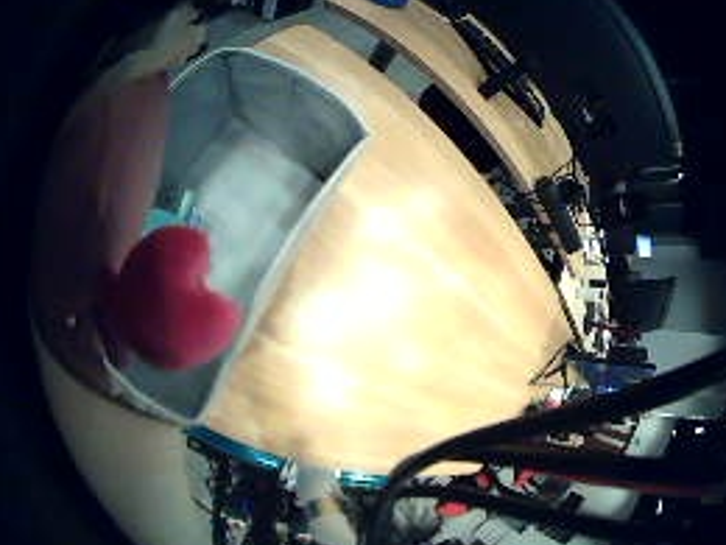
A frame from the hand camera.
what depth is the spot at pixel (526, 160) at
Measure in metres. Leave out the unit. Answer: 0.416
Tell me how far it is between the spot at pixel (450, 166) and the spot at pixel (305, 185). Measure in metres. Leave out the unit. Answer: 0.321
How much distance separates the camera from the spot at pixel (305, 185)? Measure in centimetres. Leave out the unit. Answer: 30.6
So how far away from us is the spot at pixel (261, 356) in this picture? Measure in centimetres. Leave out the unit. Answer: 30.8
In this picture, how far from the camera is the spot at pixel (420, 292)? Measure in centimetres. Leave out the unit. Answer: 39.2
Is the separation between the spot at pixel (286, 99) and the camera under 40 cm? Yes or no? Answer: Yes
